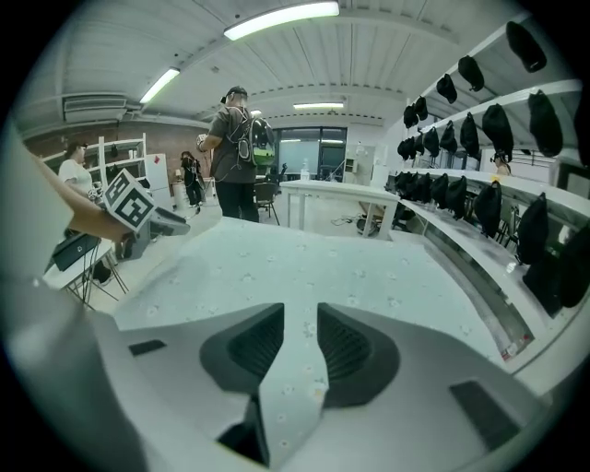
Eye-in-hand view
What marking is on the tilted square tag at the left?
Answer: It has a blocky black-and-white pattern, like a fiducial marker.
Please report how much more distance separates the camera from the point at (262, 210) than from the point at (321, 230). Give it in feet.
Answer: 2.9 feet
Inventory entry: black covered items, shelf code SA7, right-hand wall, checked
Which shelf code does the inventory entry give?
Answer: Shelf code SA7
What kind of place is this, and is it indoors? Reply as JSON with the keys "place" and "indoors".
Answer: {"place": "workshop or store room", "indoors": true}
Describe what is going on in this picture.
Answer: A gripper with two dark-padded jaws points across a pale covered table in a bright indoor room. A person wearing a backpack and a cap stands beyond the table, with other people further back. Rows of black objects line the white shelves on the right.
